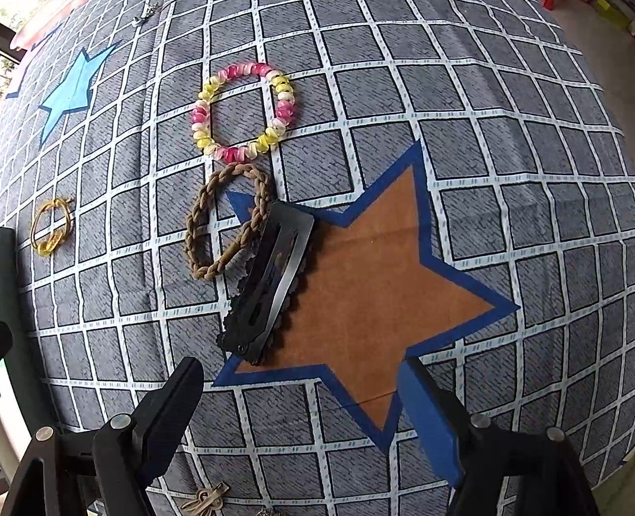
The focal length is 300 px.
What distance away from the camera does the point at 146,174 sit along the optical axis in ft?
0.526

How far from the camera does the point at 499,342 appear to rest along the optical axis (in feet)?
0.431

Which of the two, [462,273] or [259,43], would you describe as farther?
[259,43]

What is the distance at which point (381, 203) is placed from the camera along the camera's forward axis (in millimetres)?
145

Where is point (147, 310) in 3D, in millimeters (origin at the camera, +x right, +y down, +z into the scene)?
(-101, 30, 152)

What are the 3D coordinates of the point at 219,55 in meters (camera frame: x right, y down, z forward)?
(-0.066, -0.147, 0.166)

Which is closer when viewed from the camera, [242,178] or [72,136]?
[242,178]

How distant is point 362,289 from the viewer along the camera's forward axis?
142 mm

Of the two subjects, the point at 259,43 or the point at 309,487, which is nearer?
the point at 309,487

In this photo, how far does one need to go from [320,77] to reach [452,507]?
0.662 feet

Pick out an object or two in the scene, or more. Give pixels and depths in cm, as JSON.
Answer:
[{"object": "brown star", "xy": [369, 283], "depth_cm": 14.2}]

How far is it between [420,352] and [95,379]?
215 millimetres

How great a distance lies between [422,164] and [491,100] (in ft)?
0.246

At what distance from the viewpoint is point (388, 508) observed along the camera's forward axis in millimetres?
128

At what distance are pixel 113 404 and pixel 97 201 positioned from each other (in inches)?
5.71

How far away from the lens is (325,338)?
142 millimetres

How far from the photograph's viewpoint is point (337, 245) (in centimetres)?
14.5

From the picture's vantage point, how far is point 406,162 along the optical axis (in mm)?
146
